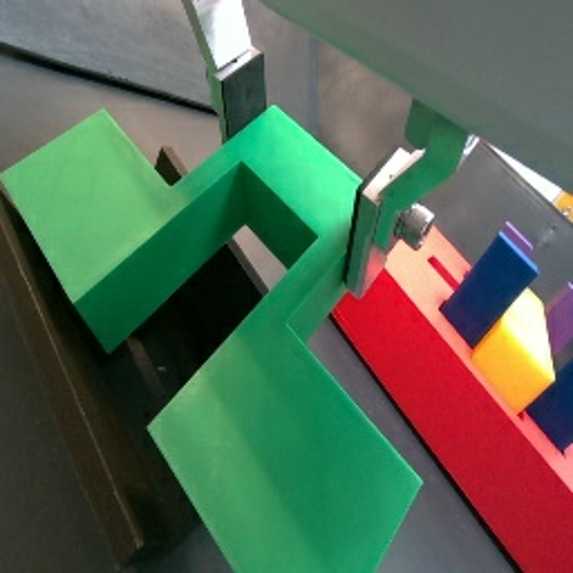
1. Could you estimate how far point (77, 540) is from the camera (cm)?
11.0 centimeters
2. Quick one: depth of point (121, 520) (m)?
0.086 meters
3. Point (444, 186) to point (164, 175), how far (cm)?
44.3 centimeters
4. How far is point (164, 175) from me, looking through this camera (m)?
0.180 meters
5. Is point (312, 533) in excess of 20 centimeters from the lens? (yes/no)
no
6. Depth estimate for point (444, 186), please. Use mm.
503 millimeters
